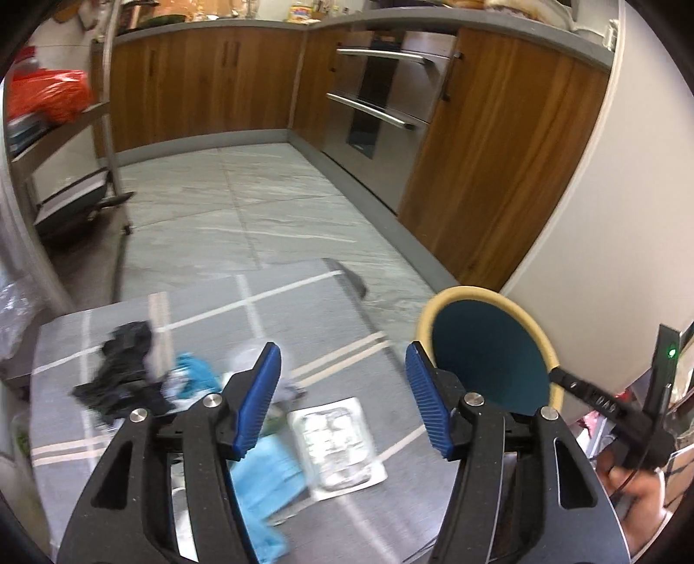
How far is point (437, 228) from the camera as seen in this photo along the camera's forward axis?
680 millimetres

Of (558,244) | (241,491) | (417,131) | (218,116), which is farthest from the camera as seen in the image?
(218,116)

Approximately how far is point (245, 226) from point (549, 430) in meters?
0.88

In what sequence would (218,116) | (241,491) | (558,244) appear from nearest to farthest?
(241,491)
(558,244)
(218,116)

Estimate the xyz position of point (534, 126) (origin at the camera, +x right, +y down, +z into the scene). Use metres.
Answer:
(0.381, -0.316, 0.360)

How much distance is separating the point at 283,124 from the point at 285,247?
1058 millimetres

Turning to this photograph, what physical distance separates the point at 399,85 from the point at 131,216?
1.02 meters

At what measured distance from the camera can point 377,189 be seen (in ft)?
2.84

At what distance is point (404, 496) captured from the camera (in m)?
0.19

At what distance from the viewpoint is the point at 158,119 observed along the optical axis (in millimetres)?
955

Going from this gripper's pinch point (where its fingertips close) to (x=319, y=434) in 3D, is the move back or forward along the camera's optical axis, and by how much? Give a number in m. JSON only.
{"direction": "forward", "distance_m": 0.095}

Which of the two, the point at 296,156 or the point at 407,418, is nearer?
the point at 407,418

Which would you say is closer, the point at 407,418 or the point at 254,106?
the point at 407,418

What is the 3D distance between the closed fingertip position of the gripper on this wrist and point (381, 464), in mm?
170

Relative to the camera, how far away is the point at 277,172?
113.9cm

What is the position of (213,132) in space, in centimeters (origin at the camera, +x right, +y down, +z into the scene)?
(-72.8, -85.1, 118.7)

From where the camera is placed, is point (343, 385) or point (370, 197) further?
point (370, 197)

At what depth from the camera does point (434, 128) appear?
0.58 meters

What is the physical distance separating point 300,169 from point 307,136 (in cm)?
21.2

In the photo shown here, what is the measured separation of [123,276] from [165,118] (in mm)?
1008

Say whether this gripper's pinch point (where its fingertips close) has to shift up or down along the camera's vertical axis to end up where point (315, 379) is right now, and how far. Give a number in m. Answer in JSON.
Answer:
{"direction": "down", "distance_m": 0.068}

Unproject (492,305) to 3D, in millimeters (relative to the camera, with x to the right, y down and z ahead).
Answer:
(243, 34, 387)

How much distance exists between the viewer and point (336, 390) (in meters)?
0.27

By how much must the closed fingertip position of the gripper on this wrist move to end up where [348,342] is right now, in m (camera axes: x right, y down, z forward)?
(0.006, 0.034, 0.185)

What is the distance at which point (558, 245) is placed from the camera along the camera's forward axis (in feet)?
1.05

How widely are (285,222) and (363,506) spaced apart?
0.82m

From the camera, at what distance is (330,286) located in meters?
0.37
